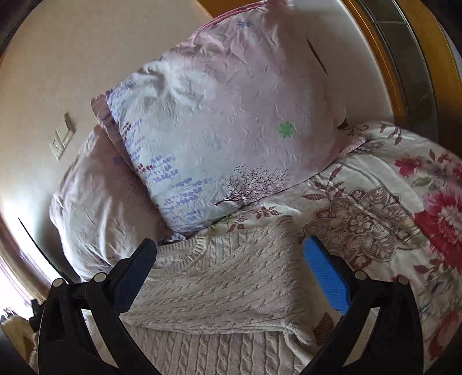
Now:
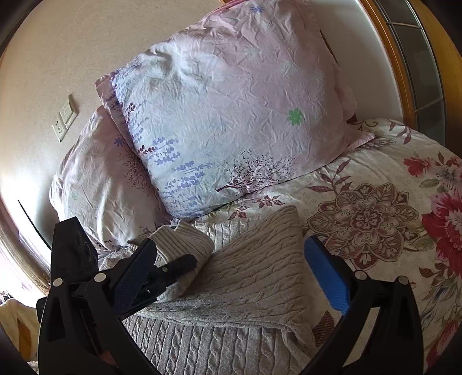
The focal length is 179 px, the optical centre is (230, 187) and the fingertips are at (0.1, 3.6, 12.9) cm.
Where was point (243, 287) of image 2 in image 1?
[245, 295]
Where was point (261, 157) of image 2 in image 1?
[255, 170]
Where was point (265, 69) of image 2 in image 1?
[254, 85]
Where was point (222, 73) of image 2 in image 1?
[214, 91]
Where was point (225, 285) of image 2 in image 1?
[228, 294]
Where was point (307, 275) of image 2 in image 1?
[306, 280]
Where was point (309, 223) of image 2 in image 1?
[305, 231]
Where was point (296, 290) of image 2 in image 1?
[295, 294]
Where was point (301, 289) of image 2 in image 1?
[300, 293]
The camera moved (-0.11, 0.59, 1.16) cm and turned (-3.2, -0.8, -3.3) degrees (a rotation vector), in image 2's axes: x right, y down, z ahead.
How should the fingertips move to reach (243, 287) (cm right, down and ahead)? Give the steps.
In image 1: (245, 295)
Lens distortion: too large to triangulate
Depth by eye ≈ 16.2 cm
Right of the camera ≈ 1.3 cm
Down from the camera ≈ 10.2 cm
Offset = (right, down, depth) - fingertips = (1.3, 10.2, 16.2) - (0.1, 3.6, 12.9) = (1.2, 6.6, 3.3) cm
Between the fingers? no
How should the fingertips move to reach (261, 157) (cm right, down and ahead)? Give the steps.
In image 1: (255, 170)
Lens distortion: small
Corrected for the turn = (255, 170) rotated by (3.2, 0.8, 3.3) degrees = (259, 161)
Shift in y = 161 - 157 = 4 px, too small to triangulate
Depth by eye ≈ 26.3 cm
Right of the camera = (x - centre x) * depth / focal length = (261 - 230) * 26.3 / 179 = 4.6 cm
Down from the camera = (y - centre y) * depth / focal length = (157 - 187) * 26.3 / 179 = -4.4 cm
Offset = (right, down, depth) - fingertips = (4.6, -4.4, 26.3) - (0.1, 3.6, 12.9) = (4.5, -8.0, 13.4) cm
Between the fingers? no
